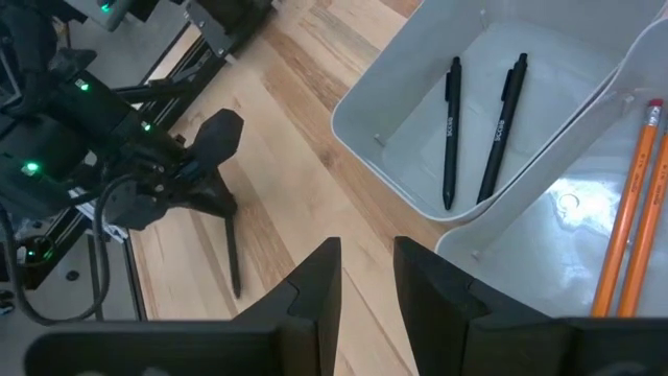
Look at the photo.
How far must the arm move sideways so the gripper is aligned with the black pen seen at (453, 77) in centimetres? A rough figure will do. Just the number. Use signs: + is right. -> 10
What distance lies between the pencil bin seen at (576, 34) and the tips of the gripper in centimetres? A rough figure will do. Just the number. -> 27
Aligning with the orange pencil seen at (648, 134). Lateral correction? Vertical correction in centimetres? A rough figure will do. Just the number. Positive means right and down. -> 20, -1
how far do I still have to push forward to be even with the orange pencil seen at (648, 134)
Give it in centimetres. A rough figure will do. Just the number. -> 13
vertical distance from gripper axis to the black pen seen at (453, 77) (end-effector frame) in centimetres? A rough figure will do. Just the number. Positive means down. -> -4
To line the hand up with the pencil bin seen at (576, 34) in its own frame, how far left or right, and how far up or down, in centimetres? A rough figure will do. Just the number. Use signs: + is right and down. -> 18, -8
